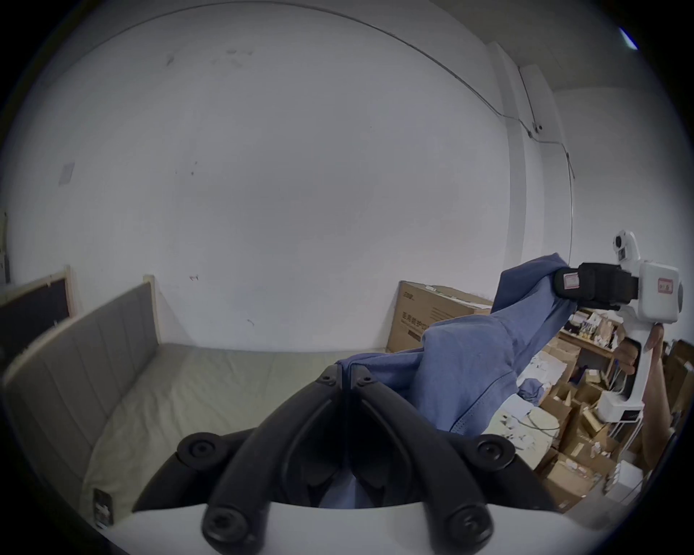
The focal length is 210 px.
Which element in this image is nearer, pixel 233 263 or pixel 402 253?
pixel 233 263

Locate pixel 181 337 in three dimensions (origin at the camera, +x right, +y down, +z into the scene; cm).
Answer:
(-95.6, 34.1, 90.3)

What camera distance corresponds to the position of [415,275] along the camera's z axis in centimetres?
140.3

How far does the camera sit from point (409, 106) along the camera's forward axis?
112.2cm

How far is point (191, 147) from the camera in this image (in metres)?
0.73

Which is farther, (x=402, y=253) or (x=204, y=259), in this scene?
(x=402, y=253)

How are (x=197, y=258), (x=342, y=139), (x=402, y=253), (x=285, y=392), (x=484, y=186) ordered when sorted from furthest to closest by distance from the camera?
(x=484, y=186) → (x=402, y=253) → (x=342, y=139) → (x=197, y=258) → (x=285, y=392)

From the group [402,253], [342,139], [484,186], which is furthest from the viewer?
[484,186]

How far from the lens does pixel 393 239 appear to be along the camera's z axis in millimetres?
1276

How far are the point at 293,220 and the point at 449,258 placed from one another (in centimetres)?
120.6

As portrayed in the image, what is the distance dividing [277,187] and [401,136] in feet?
2.96

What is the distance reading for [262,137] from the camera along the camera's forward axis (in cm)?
87.1

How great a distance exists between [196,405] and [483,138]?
2877mm

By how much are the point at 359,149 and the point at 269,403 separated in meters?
1.39

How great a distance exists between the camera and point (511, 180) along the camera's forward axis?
1.75 metres

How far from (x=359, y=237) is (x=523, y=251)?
1.96 metres

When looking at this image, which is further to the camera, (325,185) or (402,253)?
(402,253)

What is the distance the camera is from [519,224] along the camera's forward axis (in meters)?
1.74

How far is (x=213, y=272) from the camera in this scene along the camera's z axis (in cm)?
92.8

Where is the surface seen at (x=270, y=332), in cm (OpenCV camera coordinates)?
(-44.3, 31.4, 110.0)

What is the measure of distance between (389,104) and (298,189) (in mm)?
918

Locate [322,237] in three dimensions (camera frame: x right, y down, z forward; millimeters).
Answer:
(-136, -223, 1111)

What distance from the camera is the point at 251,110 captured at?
0.80 m
